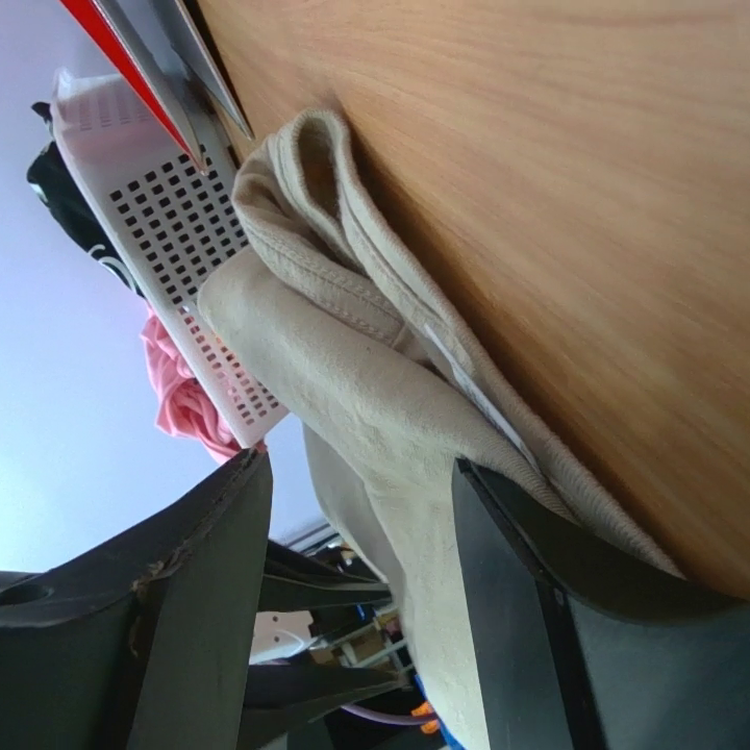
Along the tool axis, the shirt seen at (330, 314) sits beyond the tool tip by 44 mm.
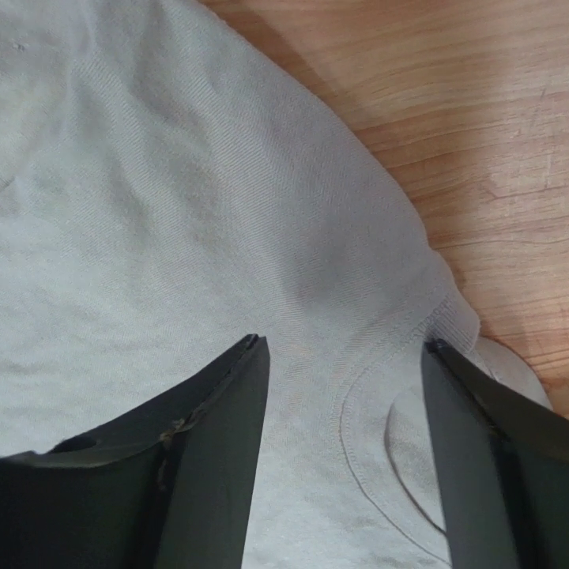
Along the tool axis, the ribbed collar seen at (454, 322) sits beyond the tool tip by 16 mm.
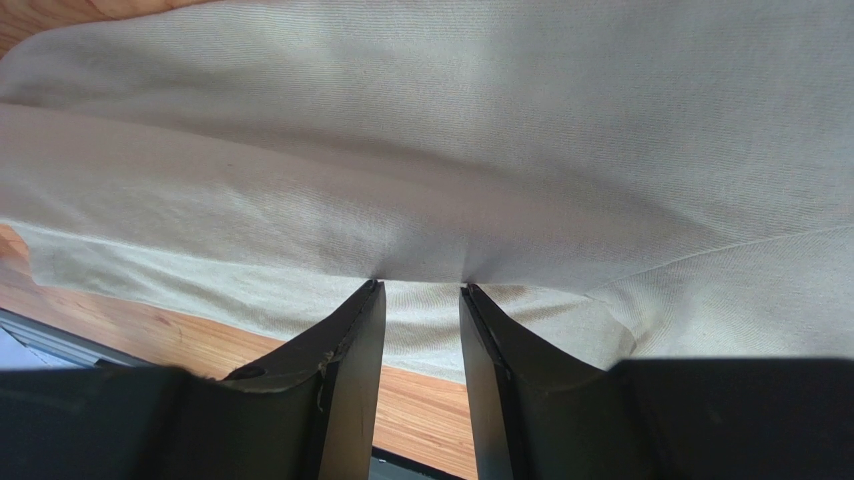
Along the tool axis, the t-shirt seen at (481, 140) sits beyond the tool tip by 35 mm.
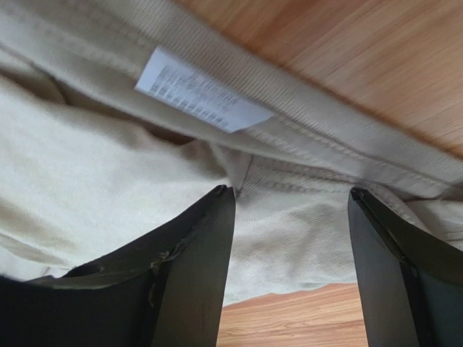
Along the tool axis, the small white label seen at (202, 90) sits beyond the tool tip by 8 mm.
